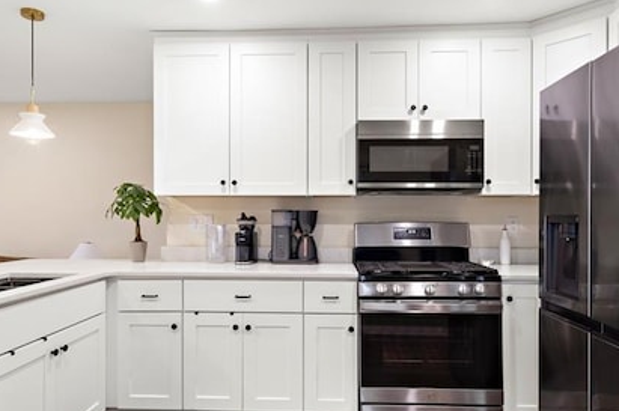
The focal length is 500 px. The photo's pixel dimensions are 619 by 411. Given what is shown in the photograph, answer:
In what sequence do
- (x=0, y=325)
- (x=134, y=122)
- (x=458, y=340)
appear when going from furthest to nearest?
(x=134, y=122) → (x=458, y=340) → (x=0, y=325)

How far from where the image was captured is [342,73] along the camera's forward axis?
3212 millimetres

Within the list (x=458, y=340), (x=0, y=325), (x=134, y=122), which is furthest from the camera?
(x=134, y=122)

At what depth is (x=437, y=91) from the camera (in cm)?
318

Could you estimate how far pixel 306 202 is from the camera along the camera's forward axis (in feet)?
11.7

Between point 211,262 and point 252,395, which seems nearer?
point 252,395

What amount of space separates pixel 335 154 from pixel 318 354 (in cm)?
125

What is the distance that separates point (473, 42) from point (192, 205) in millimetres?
2228

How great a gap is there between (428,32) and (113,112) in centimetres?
314

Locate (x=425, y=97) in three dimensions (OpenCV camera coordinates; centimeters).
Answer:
(74, -69, 318)

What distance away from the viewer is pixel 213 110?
326cm

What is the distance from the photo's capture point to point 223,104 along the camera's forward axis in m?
3.25

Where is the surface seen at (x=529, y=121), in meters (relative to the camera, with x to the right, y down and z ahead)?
(1.37, -0.52, 3.12)

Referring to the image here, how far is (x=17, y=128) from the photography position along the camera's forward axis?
2.89 metres

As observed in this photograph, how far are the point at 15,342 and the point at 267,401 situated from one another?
1380mm

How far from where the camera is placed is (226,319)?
2.84 metres

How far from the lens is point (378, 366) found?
2.73 m

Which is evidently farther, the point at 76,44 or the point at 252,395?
the point at 76,44

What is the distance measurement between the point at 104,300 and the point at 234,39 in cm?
181

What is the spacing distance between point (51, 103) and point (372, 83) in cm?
334

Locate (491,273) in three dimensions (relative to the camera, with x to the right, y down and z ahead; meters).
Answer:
(1.01, 0.38, 2.76)

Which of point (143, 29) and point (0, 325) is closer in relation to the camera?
point (0, 325)

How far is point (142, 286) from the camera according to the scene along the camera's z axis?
2.88 meters
